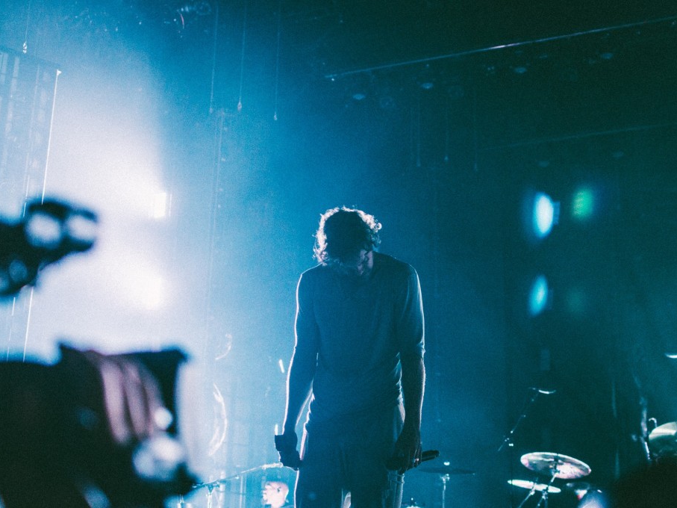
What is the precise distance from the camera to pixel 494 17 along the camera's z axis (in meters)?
5.15

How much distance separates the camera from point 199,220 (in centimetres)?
643

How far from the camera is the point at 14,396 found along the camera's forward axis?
1.59 metres

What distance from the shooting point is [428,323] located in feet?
23.4

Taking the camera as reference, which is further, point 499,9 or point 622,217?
point 622,217

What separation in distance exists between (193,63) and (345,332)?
14.0ft

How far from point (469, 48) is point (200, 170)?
310cm

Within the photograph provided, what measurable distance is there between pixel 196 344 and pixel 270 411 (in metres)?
1.19

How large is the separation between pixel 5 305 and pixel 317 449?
2471 mm

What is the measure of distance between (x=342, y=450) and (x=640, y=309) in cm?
611

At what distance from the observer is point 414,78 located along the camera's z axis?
638 centimetres

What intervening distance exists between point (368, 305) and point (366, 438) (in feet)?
1.68

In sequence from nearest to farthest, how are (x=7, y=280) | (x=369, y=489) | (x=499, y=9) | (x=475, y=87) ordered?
(x=369, y=489), (x=7, y=280), (x=499, y=9), (x=475, y=87)

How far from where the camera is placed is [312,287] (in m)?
2.42

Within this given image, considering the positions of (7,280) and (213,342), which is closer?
(7,280)

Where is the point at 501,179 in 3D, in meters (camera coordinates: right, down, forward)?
(2.11, -0.96, 7.43)

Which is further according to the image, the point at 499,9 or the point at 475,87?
the point at 475,87

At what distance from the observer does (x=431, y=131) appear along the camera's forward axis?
7015mm

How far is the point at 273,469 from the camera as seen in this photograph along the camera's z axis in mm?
6106

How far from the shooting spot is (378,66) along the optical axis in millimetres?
5656

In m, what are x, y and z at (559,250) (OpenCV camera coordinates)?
(2.86, -0.04, 7.41)

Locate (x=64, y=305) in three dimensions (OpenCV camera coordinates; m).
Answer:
(-1.93, 0.37, 4.08)

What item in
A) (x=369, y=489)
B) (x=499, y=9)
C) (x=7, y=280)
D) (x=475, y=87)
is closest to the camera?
(x=369, y=489)
